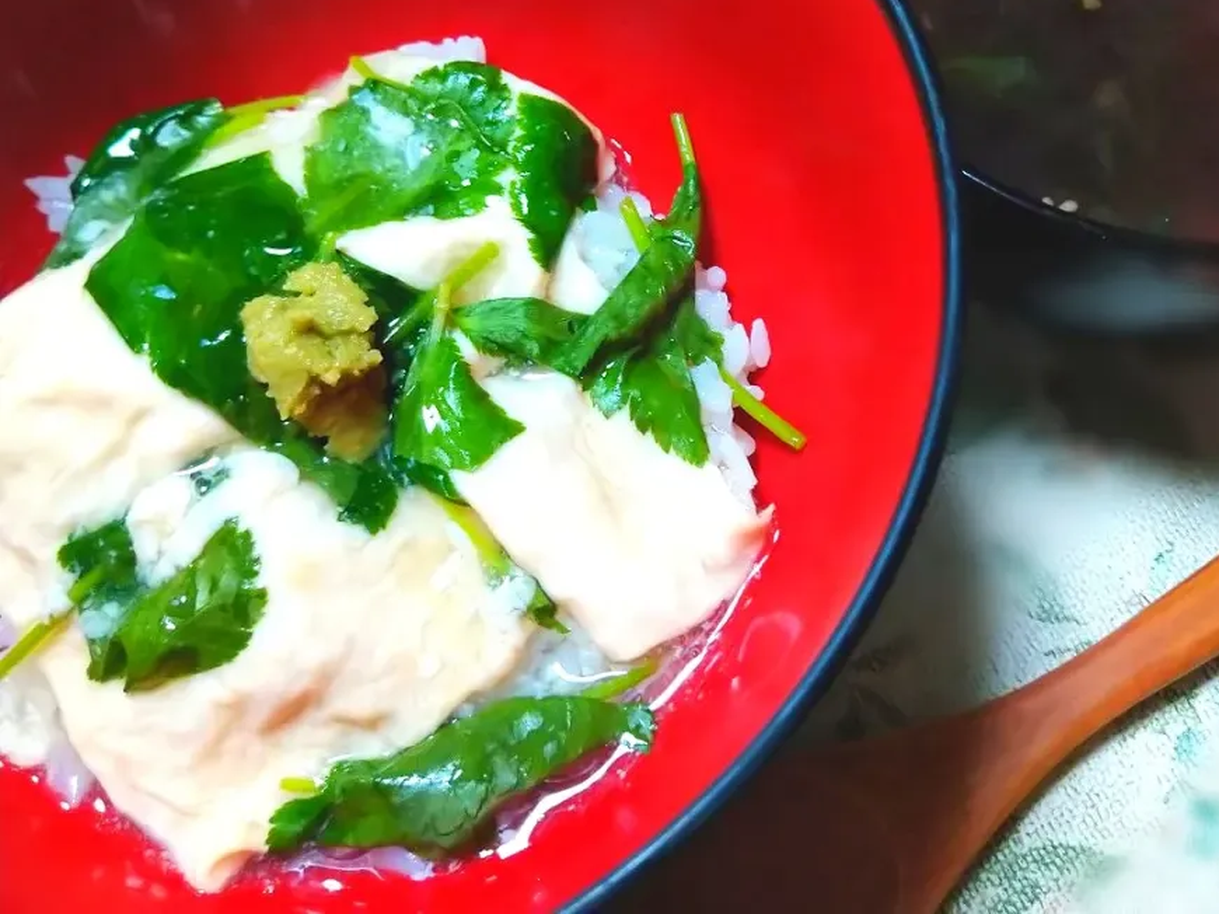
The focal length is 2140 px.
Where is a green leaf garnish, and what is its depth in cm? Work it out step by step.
Position in the image: (454, 774)
Edge pixels: (266, 844), (642, 707)
Size in pixels = √((642 - 266)² + (844 - 707)²) = 400 px
Physical size ≈ 4.7 cm
Depth = focal length × physical size / size in pixels = 2140 × 4.7 / 400 = 25.1 cm
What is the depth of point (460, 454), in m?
0.26
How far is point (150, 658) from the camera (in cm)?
24.8
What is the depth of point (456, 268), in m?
0.27
